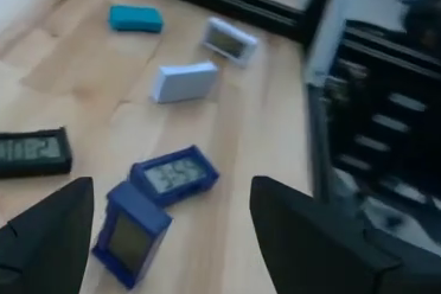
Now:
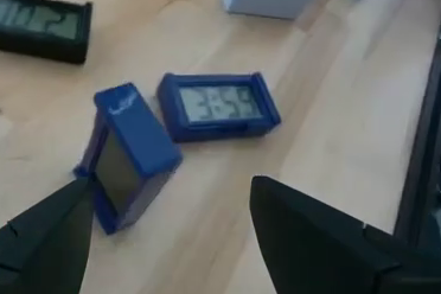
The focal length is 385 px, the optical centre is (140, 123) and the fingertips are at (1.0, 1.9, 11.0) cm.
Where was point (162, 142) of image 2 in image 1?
[157, 212]
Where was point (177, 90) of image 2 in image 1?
[143, 173]
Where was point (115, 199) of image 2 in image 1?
[129, 262]
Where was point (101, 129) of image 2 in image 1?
[112, 213]
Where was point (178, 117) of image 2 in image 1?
[150, 193]
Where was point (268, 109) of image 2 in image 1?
[208, 169]
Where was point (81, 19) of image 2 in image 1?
[60, 140]
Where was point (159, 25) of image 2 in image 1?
[114, 127]
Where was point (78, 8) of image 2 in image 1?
[55, 132]
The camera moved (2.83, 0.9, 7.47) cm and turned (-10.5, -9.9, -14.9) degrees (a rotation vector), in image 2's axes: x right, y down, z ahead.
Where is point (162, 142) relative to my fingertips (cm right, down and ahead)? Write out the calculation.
In image 1: (157, 212)
Lens distortion: small
With the camera's turn undone = (157, 212) rotated by (10.5, 9.9, 14.9) degrees = (208, 151)
Parallax in x = 208 − 162 = 46 px
Pixels from centre = 208 − 140 = 68 px
Depth = (focal length × move right − pixels from centre × move ahead) / parallax = (385 × 2.83 − 68 × 7.47) / 46 = (1089.55 − 507.96) / 46 = 581.59 / 46 = 12.6 cm
Right of the camera = (x − centre x) × depth / focal length = (162 − 140) × 12.6 / 385 = 0.7 cm
Down from the camera = (y − centre y) × depth / focal length = (142 − 123) × 12.6 / 385 = 0.6 cm
From the fingertips = (right, down, depth) − fingertips = (0.7, 0.6, 12.6) − (1.0, 1.9, 11.0) = (-0.3, -1.3, 1.6) cm
Is that point where the fingertips would close? no
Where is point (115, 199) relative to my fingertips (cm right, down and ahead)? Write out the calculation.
In image 1: (129, 262)
Lens distortion: small
With the camera's turn undone = (129, 262) rotated by (10.5, 9.9, 14.9) degrees = (169, 189)
Parallax in x = 169 − 115 = 54 px
Pixels from centre = 169 − 140 = 29 px
Depth = (focal length × move right − pixels from centre × move ahead) / parallax = (385 × 2.83 − 29 × 7.47) / 54 = (1089.55 − 216.63) / 54 = 872.92 / 54 = 16.2 cm
Right of the camera = (x − centre x) × depth / focal length = (115 − 140) × 16.2 / 385 = -1.1 cm
Down from the camera = (y − centre y) × depth / focal length = (199 − 123) × 16.2 / 385 = 3.2 cm
From the fingertips = (right, down, depth) − fingertips = (-1.1, 3.2, 16.2) − (1.0, 1.9, 11.0) = (-2.1, 1.3, 5.2) cm
Is that point where the fingertips would close? no
